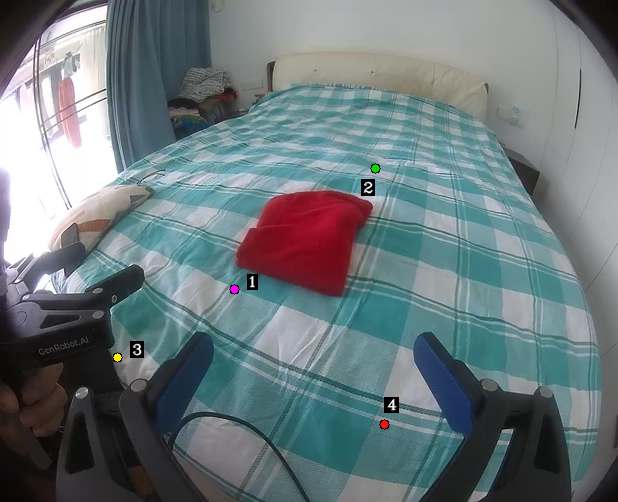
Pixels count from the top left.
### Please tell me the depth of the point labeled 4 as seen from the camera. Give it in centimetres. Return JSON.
{"estimate_cm": 20.9}

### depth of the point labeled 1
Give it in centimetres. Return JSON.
{"estimate_cm": 36.1}

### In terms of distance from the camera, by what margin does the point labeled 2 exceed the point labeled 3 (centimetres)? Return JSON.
{"estimate_cm": 40.3}

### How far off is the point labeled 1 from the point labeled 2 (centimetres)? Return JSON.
{"estimate_cm": 53.7}

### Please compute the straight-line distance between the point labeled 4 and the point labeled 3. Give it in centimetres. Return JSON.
{"estimate_cm": 37.5}

